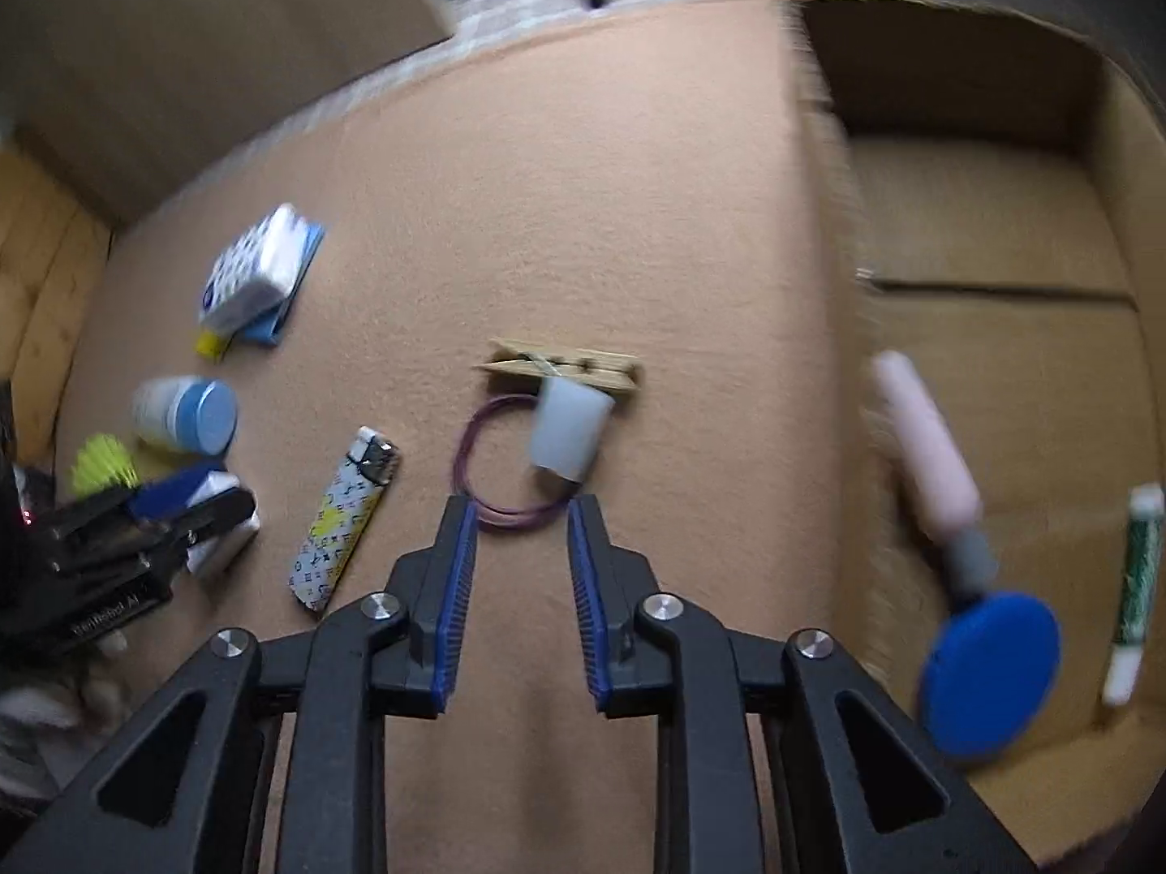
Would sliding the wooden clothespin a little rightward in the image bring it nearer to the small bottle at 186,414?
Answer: no
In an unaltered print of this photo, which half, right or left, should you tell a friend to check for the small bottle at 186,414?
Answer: left
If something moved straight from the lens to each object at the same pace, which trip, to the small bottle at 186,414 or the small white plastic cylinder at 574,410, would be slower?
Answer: the small bottle
